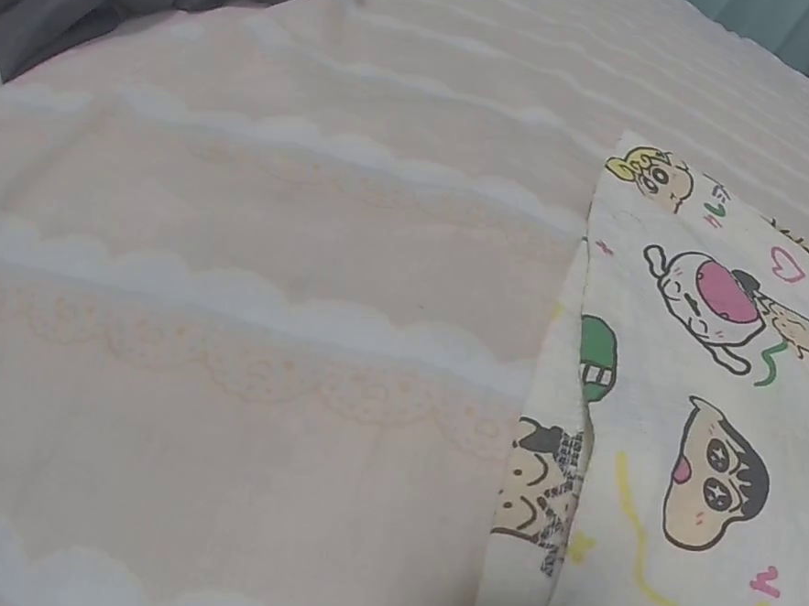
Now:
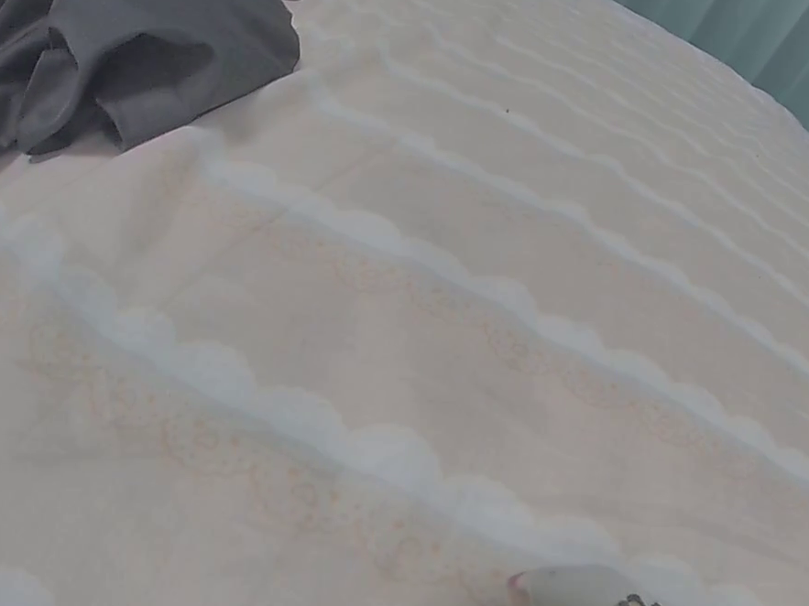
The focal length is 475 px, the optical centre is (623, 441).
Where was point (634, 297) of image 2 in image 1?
[625, 89]
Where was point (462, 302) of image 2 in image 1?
[538, 77]
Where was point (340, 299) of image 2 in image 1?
[477, 68]
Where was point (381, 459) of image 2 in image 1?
[535, 121]
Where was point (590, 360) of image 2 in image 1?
[614, 108]
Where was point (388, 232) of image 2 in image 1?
[481, 47]
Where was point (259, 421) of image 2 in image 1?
[466, 102]
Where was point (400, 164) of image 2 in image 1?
[464, 20]
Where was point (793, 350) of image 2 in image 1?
[728, 129]
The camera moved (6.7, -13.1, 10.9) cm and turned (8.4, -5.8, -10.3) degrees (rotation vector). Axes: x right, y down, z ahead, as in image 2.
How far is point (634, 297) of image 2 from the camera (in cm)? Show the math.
Same point in image 1: (625, 89)
Lens distortion: too large to triangulate
Estimated depth ≈ 20.5 cm
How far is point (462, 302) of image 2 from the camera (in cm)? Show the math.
Same point in image 1: (538, 77)
Lens distortion: too large to triangulate
Estimated depth ≈ 15.6 cm
